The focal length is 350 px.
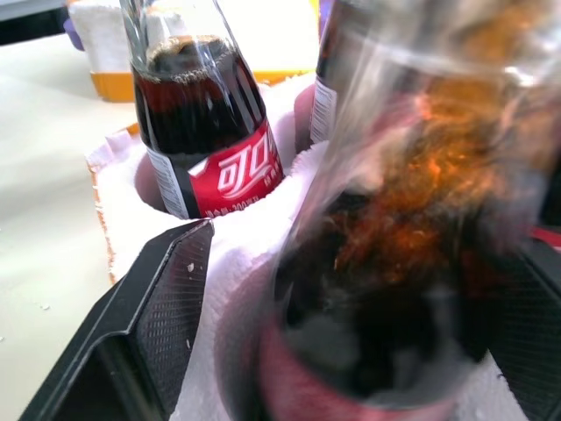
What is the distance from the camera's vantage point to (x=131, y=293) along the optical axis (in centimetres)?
6.2

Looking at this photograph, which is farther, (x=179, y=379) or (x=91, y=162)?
(x=91, y=162)

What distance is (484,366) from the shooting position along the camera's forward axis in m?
0.08

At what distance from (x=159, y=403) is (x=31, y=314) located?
186 mm

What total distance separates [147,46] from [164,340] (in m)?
0.09

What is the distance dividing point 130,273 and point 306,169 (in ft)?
0.25

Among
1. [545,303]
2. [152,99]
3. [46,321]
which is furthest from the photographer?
[46,321]

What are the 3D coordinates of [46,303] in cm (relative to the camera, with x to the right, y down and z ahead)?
(-13.7, 5.6, 20.4)

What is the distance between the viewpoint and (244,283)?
91 mm

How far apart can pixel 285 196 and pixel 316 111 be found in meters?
0.05

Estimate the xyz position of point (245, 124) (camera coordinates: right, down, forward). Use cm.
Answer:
(-1.0, -2.8, 11.7)

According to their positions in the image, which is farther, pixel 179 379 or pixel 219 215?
pixel 219 215

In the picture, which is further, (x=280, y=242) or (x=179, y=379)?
(x=280, y=242)

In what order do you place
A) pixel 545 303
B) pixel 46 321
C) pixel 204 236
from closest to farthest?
pixel 545 303 → pixel 204 236 → pixel 46 321

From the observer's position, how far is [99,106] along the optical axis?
38.0 centimetres

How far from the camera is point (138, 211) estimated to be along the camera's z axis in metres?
0.12

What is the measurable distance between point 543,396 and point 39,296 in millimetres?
241

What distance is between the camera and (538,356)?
63mm

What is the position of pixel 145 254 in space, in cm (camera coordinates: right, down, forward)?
(-2.7, 0.9, 7.2)

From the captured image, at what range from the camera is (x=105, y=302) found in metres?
0.06

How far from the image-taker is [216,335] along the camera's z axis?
0.282 feet

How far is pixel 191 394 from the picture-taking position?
0.08 meters
